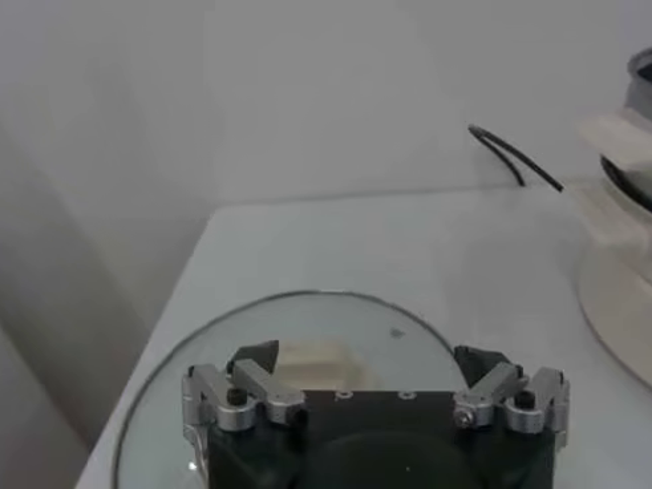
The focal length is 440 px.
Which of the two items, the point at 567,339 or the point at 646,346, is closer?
the point at 646,346

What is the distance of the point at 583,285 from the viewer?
1.360 feet

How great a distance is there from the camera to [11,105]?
0.556 m

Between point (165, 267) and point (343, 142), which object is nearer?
point (343, 142)

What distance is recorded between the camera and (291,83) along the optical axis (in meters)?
0.556

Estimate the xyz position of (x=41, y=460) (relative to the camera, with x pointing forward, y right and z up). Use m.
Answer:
(0.664, -0.425, -0.322)

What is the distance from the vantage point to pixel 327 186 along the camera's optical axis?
0.635 m

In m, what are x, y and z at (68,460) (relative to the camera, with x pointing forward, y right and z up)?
(0.720, -0.418, -0.350)

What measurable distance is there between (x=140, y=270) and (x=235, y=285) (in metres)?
0.261

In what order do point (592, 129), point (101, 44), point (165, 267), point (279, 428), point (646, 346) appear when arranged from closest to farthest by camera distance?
point (279, 428)
point (592, 129)
point (646, 346)
point (101, 44)
point (165, 267)

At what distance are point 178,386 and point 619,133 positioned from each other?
0.394 m

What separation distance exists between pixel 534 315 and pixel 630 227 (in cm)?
14.4

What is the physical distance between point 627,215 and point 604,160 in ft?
0.219

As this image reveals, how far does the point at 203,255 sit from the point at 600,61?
557mm

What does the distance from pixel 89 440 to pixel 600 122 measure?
3.274 ft

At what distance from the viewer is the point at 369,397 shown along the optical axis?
0.535ft

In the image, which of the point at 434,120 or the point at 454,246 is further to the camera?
the point at 434,120

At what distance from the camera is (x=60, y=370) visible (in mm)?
778

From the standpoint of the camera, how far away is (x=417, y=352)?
0.390m

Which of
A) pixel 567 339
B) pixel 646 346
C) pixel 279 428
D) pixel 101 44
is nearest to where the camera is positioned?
pixel 279 428

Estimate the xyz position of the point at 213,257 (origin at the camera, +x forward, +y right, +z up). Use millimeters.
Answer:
(546, -139, -16)

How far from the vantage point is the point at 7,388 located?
24.14 inches

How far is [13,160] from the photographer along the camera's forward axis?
0.589 metres
